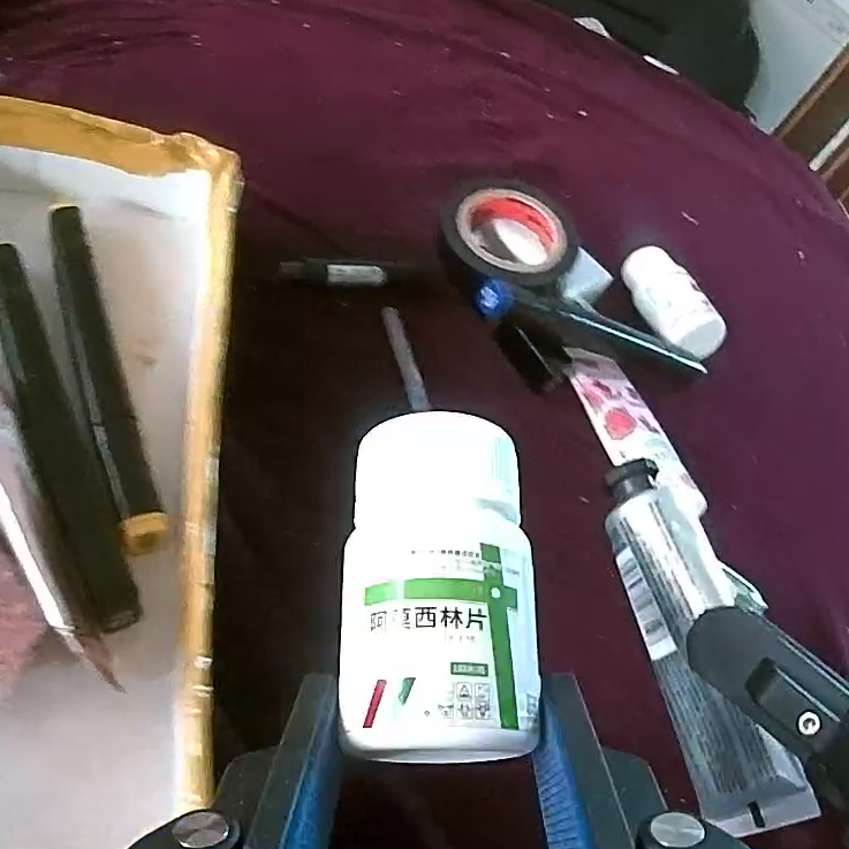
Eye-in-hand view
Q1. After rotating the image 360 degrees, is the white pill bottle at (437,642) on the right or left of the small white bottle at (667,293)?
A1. Left

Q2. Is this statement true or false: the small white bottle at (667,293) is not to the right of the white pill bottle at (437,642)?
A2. False

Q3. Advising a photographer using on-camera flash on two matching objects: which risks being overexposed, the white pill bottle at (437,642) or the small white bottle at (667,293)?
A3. The white pill bottle

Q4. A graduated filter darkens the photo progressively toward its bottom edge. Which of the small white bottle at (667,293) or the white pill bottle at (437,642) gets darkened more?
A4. The white pill bottle

